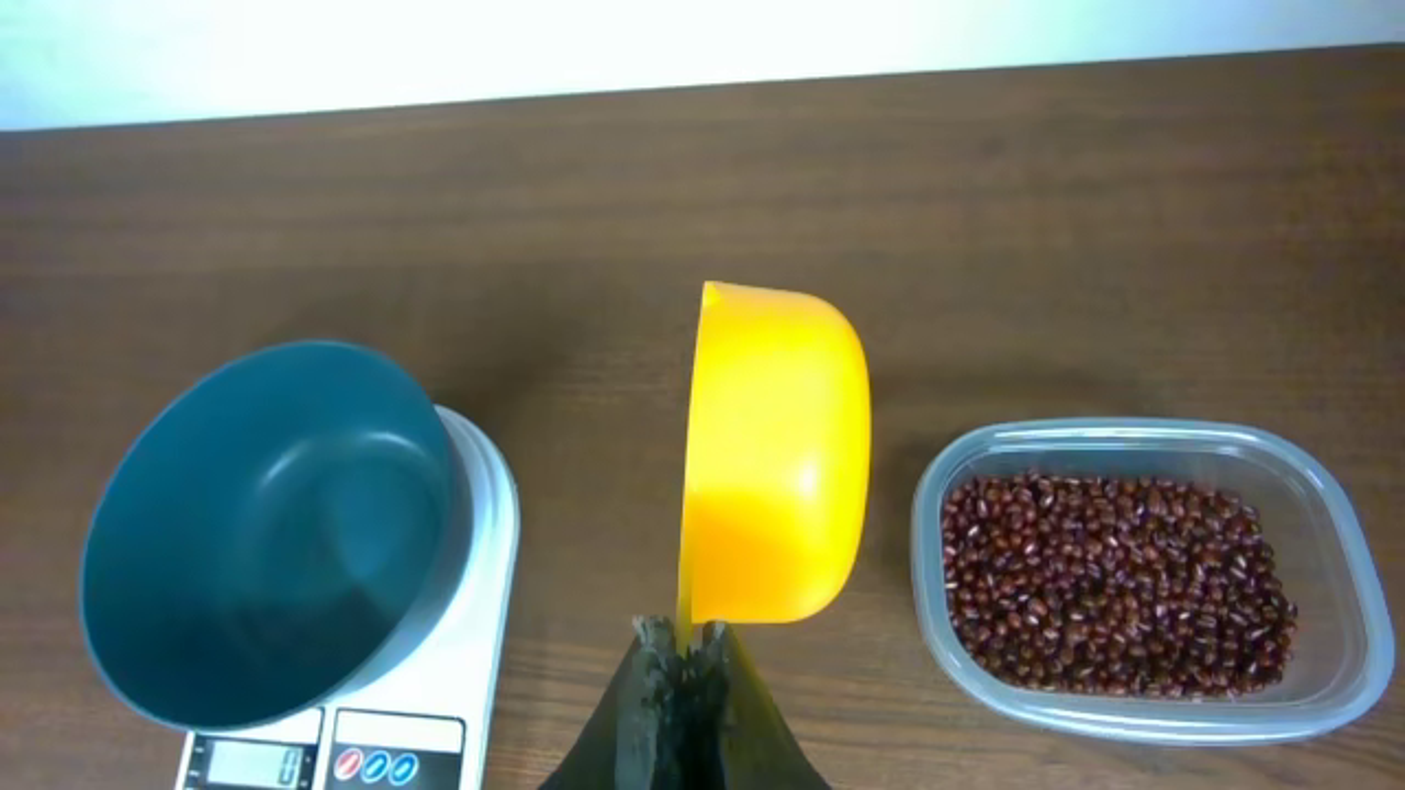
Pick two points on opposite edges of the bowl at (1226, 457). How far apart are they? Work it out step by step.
Actual size ≈ 12.1 cm
Edges: (1152, 420), (1152, 742)
Apparent size = 742 - 420 = 322 px
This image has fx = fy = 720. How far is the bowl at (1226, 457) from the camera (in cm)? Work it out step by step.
Depth = focal length * actual size / apparent size = 720 * 12.1 / 322 = 27.1 cm
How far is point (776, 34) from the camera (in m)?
0.468
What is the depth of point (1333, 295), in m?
0.378
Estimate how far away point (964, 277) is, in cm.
41.5
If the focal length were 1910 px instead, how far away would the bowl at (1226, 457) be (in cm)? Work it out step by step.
Depth = focal length * actual size / apparent size = 1910 * 12.1 / 322 = 71.8 cm
